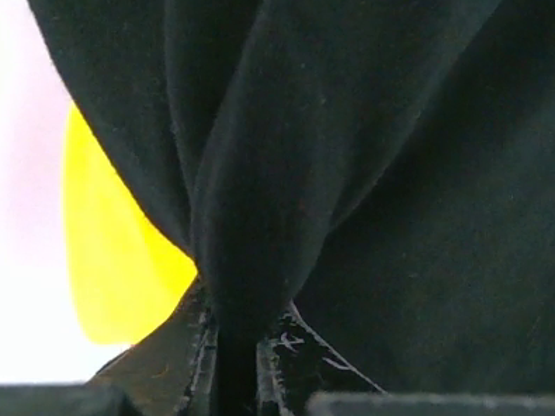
(1) Is the point at <42, 238> or the point at <165, 276> the nearer one?
Solution: The point at <165, 276>
(2) Is the point at <80, 149> out past 0.25 m from the camera? Answer yes or no.
Solution: Yes
(3) I'd like the distance from the camera to the point at <41, 66>. No need to be exact.
Solution: 0.47 m
(4) The point at <512, 304> — depth? No need to be exact.
Solution: 0.22 m
